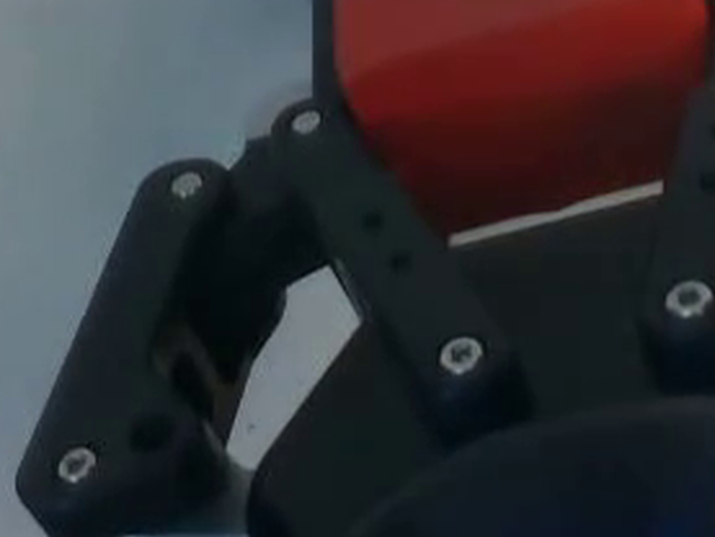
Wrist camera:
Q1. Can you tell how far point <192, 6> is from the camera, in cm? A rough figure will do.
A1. 31 cm

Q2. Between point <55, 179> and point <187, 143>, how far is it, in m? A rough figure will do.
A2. 0.03 m

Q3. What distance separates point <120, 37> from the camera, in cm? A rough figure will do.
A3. 31 cm

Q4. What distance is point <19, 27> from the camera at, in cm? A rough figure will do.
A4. 31 cm

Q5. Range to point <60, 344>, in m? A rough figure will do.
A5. 0.38 m

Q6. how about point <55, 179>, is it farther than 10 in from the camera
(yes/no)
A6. yes

